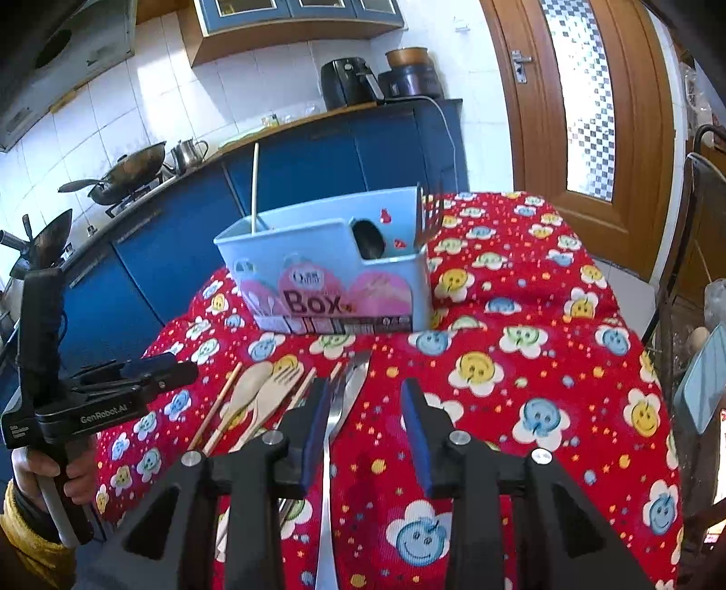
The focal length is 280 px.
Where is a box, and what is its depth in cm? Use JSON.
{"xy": [301, 275], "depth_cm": 22.1}
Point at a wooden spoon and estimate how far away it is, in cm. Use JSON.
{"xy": [258, 373], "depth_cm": 23.5}
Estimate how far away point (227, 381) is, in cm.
24.1
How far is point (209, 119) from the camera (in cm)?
86.4
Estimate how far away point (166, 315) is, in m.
0.669
